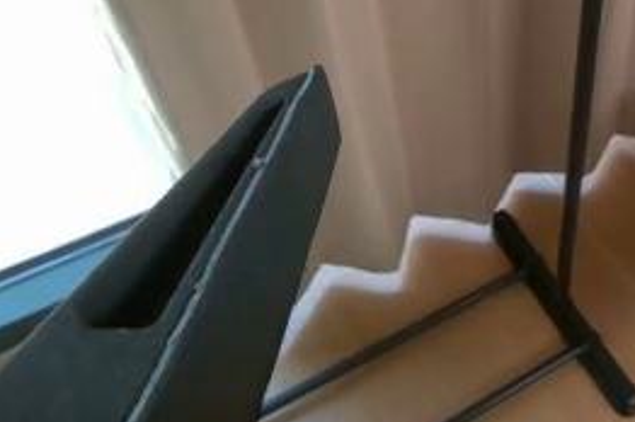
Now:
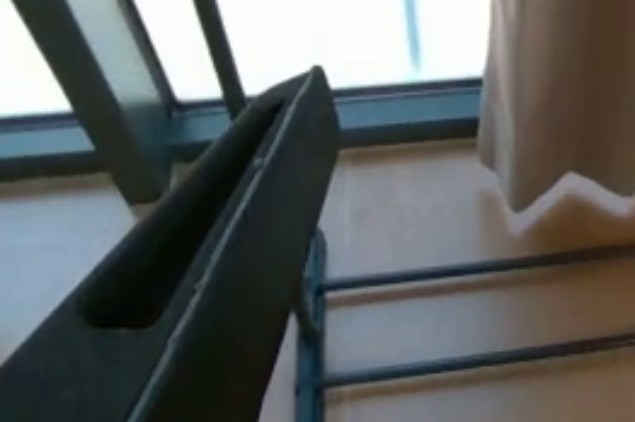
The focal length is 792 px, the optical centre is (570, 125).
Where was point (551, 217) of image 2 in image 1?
[316, 322]
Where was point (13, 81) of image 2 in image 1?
out of view
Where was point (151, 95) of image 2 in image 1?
out of view
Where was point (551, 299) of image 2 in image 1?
[344, 413]
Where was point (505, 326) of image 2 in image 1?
out of view
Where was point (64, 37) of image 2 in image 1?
out of view
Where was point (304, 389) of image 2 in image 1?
out of view
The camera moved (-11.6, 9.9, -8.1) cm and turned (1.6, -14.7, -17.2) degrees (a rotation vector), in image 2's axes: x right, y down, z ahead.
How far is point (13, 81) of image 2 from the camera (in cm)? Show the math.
Match in image 1: out of view, so can't triangulate
Estimated depth ≈ 129.0 cm
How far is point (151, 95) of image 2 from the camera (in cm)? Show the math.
Match in image 1: out of view, so can't triangulate
Estimated depth ≈ 130.6 cm
